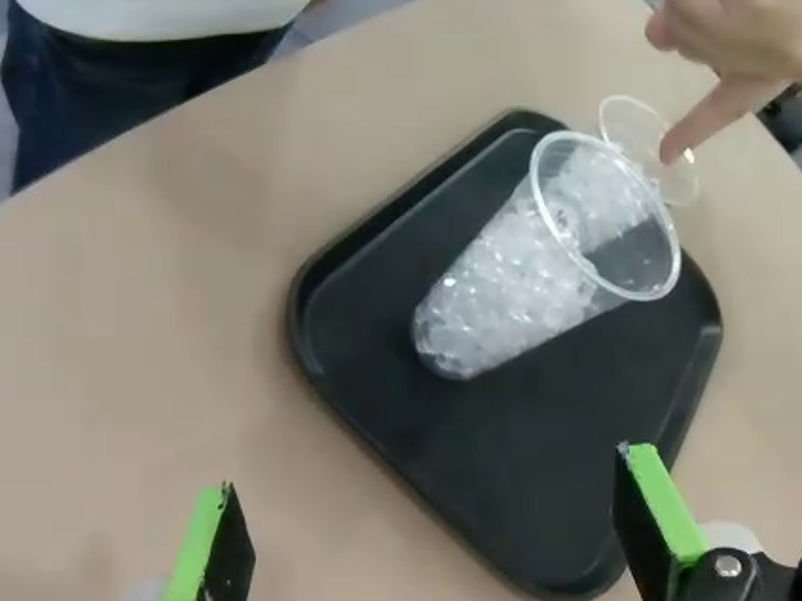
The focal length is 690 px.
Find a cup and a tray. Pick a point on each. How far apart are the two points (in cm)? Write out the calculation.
Cup: at (613, 254), depth ≈ 35.3 cm
Tray: at (507, 450), depth ≈ 40.1 cm
Offset in the image plane ≈ 12.7 cm
Depth offset = 40.1 − 35.3 = 4.8 cm
Total distance = √(offset in the image plane² + depth offset²) = √(12.7² + 4.8²) = 13.6 cm
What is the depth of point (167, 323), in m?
0.340
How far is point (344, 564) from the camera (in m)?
0.318
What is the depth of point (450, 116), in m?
0.531
